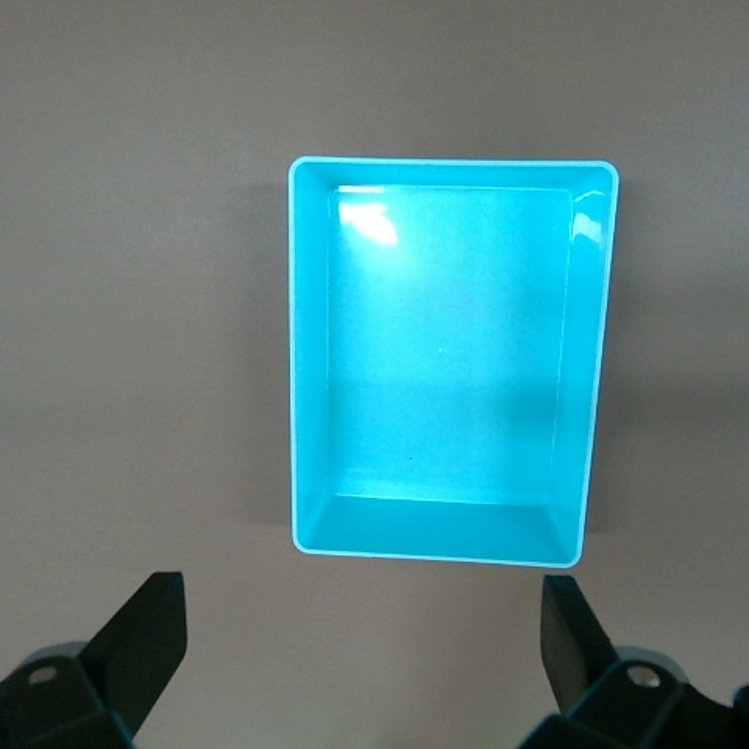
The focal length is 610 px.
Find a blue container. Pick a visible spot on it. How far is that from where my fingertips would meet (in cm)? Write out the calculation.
Where the fingertips would meet: at (363, 609), depth: about 16.4 cm
Blue container: at (450, 280), depth: about 55.5 cm
Forward = object depth - fingertip depth = 55.5 - 16.4 = 39.1 cm
Right of the fingertips: about 5.5 cm
Down from the fingertips: about -15.5 cm
Distance = sqrt(forward^2 + right^2 + down^2) = sqrt(39.1^2 + 5.5^2 + (-15.5)^2) = 42.4 cm
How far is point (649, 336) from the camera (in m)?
0.556
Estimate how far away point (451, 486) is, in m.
0.598
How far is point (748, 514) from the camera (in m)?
0.586
